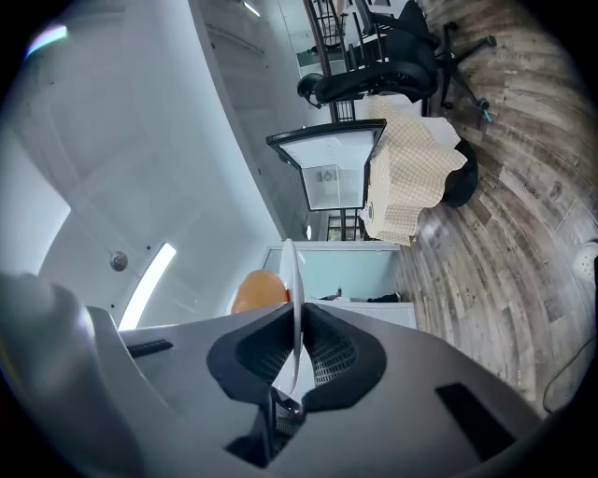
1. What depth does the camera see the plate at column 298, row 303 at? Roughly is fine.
0.1m
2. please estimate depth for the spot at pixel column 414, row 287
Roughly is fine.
1.5m
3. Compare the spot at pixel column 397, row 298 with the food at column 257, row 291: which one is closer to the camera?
the food at column 257, row 291
